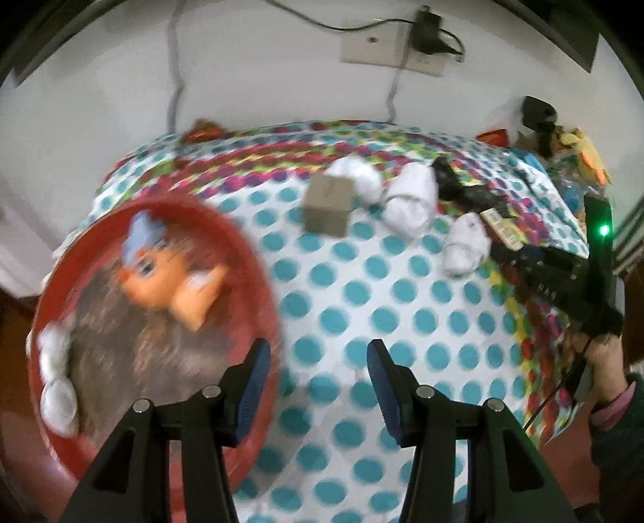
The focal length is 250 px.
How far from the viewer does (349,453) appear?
15.0 centimetres

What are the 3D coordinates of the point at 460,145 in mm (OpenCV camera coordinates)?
(264, -245, 353)

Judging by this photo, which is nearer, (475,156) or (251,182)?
(251,182)

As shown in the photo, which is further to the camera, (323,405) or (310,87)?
(310,87)

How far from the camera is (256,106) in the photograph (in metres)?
0.320

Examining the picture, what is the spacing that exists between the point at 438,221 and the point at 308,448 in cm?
26.4

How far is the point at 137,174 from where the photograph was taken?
0.270 m

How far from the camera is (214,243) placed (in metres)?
0.230

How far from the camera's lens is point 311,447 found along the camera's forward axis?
0.152m

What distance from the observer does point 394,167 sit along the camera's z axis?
11.82 inches

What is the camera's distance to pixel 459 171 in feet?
1.018

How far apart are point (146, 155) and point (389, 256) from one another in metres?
0.383

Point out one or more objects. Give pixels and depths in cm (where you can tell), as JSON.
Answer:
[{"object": "red basin", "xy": [231, 258]}, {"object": "orange doll", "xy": [169, 278], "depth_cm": 15.4}, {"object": "small brown box", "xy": [328, 209], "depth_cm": 20.8}]

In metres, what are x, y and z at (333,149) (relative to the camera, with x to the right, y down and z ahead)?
(0.022, -0.181, 0.316)

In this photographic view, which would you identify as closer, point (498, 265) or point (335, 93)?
point (498, 265)

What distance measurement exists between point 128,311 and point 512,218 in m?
0.498

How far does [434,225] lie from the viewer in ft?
0.833

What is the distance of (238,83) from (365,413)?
1.455 ft
